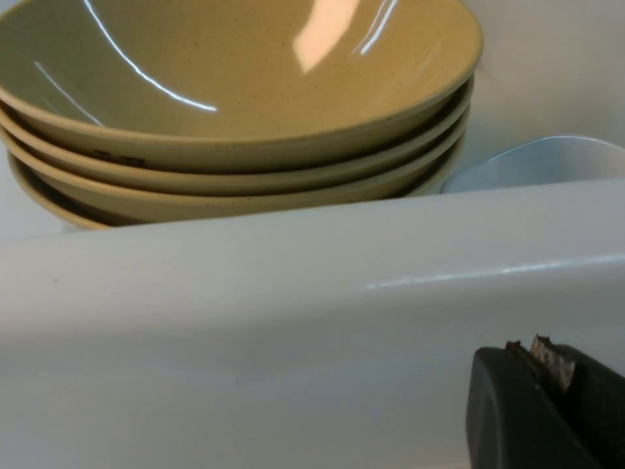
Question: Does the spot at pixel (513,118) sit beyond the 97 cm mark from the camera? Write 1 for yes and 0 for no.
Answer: 0

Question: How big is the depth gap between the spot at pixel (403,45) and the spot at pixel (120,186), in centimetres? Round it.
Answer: 12 cm

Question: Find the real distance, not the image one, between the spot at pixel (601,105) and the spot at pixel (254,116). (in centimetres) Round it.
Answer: 23 cm

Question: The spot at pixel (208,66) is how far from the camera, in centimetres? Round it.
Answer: 36 cm

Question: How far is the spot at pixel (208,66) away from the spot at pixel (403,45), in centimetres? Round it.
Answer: 12 cm

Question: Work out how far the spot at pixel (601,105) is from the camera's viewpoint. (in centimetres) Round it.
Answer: 40 cm

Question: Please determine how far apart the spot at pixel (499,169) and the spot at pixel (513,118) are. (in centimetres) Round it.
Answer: 20 cm

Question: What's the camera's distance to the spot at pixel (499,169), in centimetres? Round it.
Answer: 31 cm

